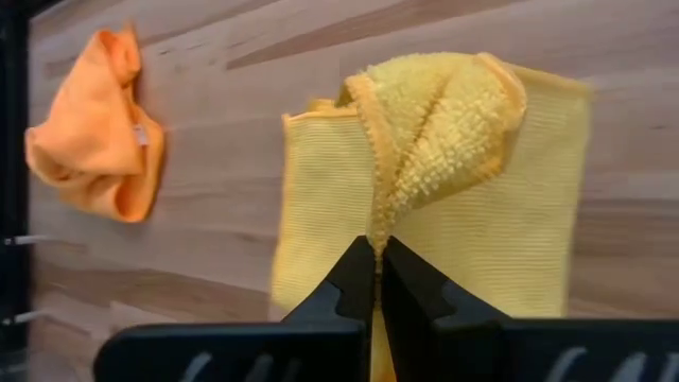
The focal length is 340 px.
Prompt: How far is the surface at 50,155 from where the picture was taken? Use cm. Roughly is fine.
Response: I'd estimate 33 cm.

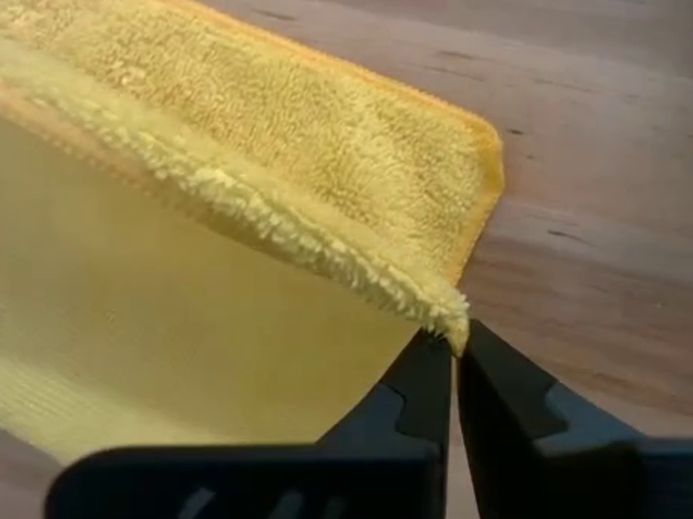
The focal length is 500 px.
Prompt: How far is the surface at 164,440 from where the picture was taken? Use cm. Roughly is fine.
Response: I'd estimate 16 cm.

